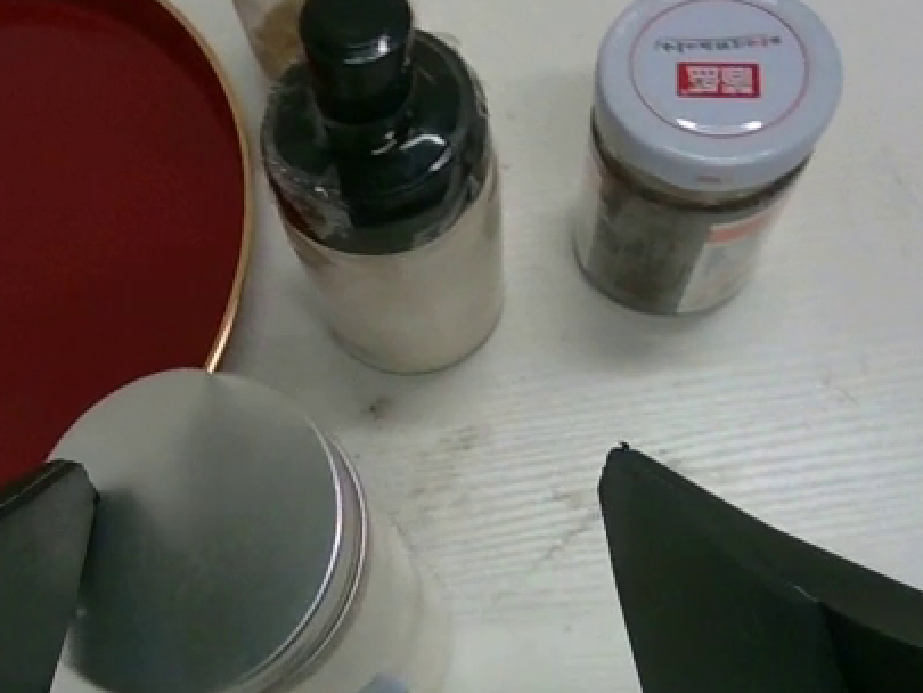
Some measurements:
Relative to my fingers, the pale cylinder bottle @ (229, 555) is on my left.
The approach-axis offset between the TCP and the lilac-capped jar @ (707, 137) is 105 mm.
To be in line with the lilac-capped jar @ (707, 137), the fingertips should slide 89 mm right.
